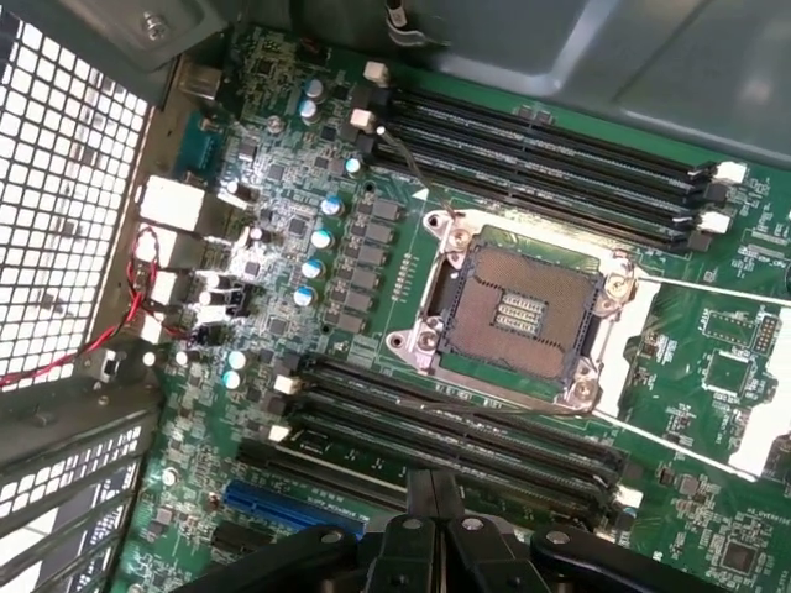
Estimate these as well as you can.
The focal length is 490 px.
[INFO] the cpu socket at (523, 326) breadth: 8.7cm
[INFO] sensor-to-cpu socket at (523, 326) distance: 21.3cm
